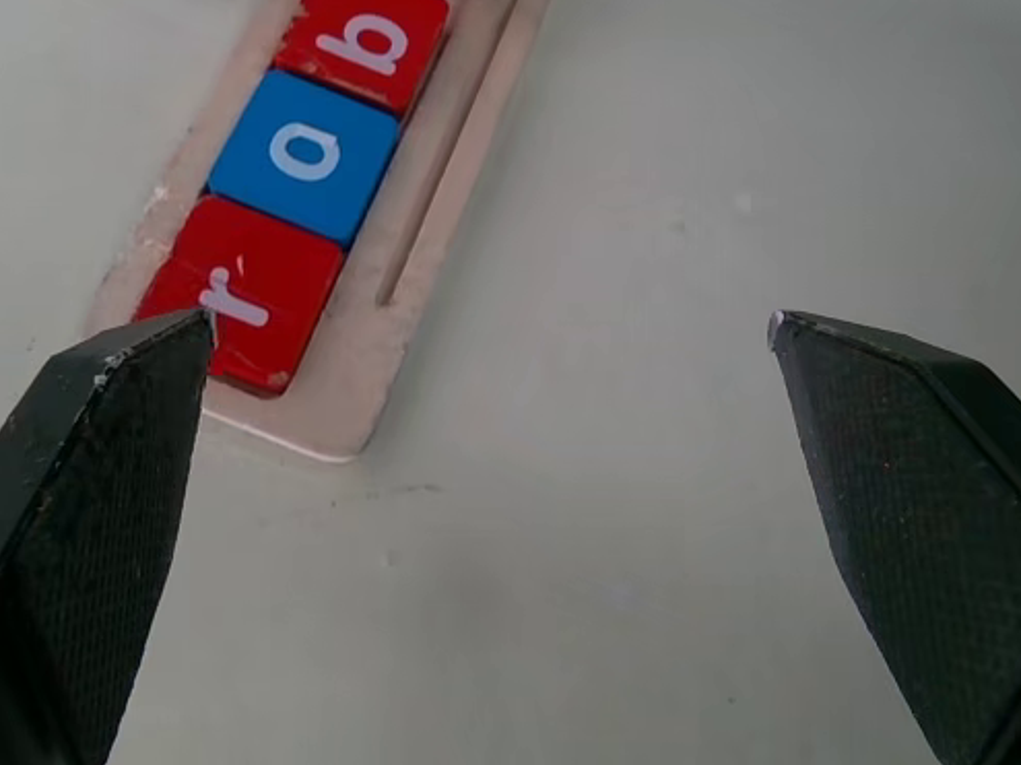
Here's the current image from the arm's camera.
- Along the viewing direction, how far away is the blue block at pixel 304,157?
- 16.5 cm.
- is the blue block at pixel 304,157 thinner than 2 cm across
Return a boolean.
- False
